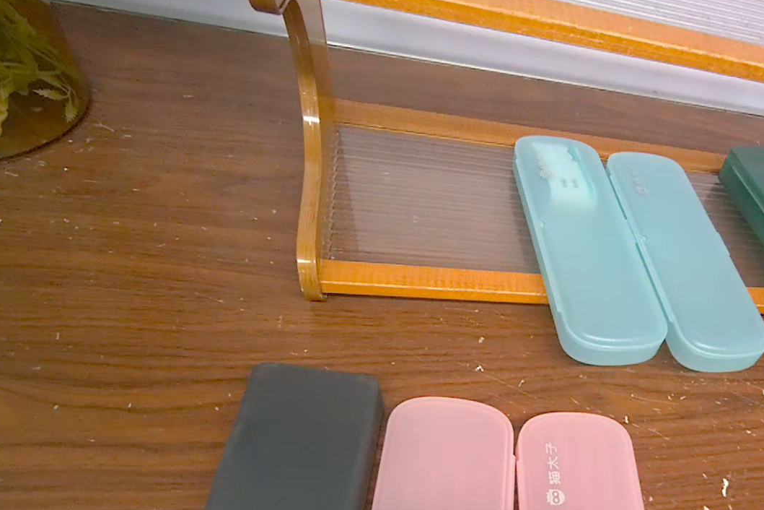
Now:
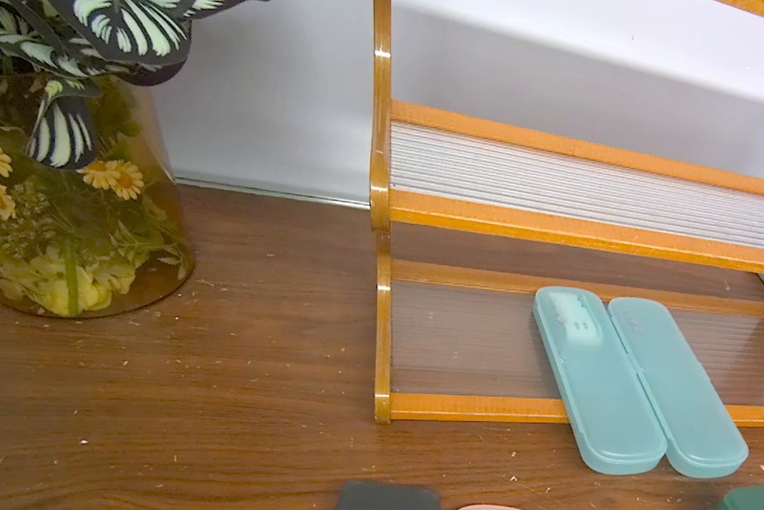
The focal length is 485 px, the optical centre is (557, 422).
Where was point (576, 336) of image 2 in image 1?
[562, 196]
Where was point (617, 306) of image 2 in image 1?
[617, 162]
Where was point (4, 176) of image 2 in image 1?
out of view
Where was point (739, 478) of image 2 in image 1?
[758, 374]
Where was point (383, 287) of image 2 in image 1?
[309, 118]
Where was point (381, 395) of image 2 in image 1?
[304, 261]
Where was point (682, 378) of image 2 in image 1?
[694, 249]
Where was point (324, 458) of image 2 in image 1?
[245, 340]
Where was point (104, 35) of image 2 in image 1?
out of view
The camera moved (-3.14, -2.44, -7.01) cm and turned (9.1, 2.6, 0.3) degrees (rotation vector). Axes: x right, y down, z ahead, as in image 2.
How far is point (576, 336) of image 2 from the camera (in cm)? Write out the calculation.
In image 1: (562, 196)
Lens distortion: small, but non-square pixels can throw off triangulation
Depth by eye ≈ 45.7 cm
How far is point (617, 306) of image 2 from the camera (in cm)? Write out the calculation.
In image 1: (617, 162)
Lens distortion: small, but non-square pixels can throw off triangulation
Depth by eye ≈ 50.3 cm
